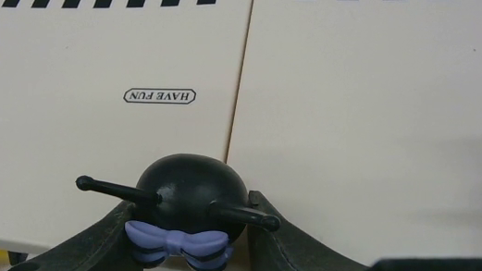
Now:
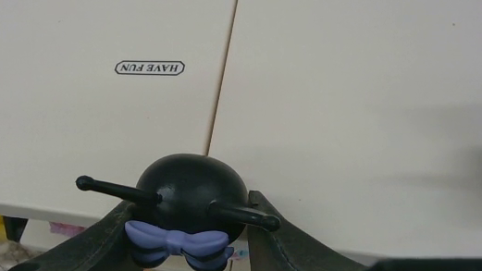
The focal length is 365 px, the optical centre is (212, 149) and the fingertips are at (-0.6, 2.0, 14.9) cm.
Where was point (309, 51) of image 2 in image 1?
[325, 77]
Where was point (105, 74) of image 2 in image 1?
[113, 98]
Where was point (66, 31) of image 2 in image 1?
[73, 58]
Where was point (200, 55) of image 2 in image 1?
[212, 79]
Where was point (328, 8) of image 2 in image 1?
[343, 33]
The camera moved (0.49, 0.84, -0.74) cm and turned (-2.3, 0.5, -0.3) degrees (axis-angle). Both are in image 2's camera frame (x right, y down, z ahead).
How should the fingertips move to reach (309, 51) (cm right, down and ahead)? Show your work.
Same point in image 1: (325, 77)
Lens distortion: small
With the camera's turn undone = (325, 77) rotated by (2.3, -0.5, 0.3) degrees = (323, 62)
Shift in x = 323 - 309 = 14 px
Pixels from centre = 323 - 212 = 111 px
Depth = (focal length * move right - pixels from centre * move ahead) / shift = (365 * 0.49 - 111 * (-0.74)) / 14 = (178.85 - (-82.14)) / 14 = 260.99 / 14 = 18.6 cm
Right of the camera = (x - centre x) * depth / focal length = (309 - 212) * 18.6 / 365 = 4.9 cm
Down from the camera = (y - centre y) * depth / focal length = (51 - 149) * 18.6 / 365 = -5.0 cm
Offset = (right, down, depth) - fingertips = (4.9, -5.0, 18.6) - (-0.6, 2.0, 14.9) = (5.5, -7.0, 3.7) cm
Between the fingers? no
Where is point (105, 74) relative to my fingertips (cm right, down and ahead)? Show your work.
Same point in image 1: (113, 98)
Lens distortion: small
With the camera's turn undone = (113, 98) rotated by (2.3, -0.5, 0.3) degrees = (109, 82)
Shift in y = 82 - 74 = 8 px, too small to triangulate
Estimated depth ≈ 20.5 cm
Right of the camera = (x - centre x) * depth / focal length = (105 - 212) * 20.5 / 365 = -6.0 cm
Down from the camera = (y - centre y) * depth / focal length = (74 - 149) * 20.5 / 365 = -4.2 cm
Offset = (right, down, depth) - fingertips = (-6.0, -4.2, 20.5) - (-0.6, 2.0, 14.9) = (-5.4, -6.2, 5.6) cm
Between the fingers? no
